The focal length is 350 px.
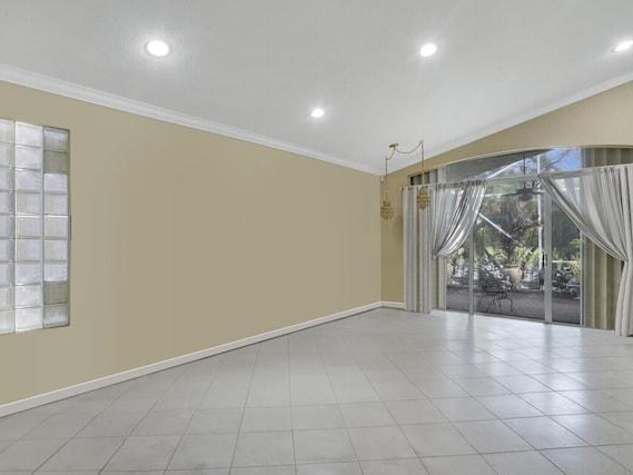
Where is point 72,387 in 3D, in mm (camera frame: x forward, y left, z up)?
(2941, 2112, -1301)

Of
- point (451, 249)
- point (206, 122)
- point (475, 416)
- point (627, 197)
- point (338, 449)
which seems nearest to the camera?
point (338, 449)

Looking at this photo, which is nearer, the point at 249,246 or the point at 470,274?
the point at 249,246

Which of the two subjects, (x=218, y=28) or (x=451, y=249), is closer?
(x=218, y=28)

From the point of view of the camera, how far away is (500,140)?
5.73 metres

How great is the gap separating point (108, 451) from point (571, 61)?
5.92m

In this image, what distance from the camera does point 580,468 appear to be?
204 cm

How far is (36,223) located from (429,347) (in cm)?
435

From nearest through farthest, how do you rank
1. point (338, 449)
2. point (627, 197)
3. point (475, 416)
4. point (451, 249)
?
point (338, 449) < point (475, 416) < point (627, 197) < point (451, 249)

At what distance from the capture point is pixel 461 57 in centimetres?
369

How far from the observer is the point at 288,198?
4.96 metres

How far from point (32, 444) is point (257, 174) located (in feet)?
11.0

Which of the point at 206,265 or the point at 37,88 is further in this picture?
the point at 206,265

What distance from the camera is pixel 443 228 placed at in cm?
616

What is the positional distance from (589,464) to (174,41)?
4.06 meters

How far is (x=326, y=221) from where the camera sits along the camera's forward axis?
5.60 metres

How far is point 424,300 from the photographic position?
6336mm

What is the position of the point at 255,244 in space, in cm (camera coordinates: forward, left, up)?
(447, 80, -9)

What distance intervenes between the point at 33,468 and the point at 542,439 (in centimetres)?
318

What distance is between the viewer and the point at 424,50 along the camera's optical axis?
11.3ft

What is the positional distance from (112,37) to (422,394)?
382 cm

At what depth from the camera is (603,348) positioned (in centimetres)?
435

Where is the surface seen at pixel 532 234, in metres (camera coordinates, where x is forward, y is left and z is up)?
(5.71, -3.50, 0.05)
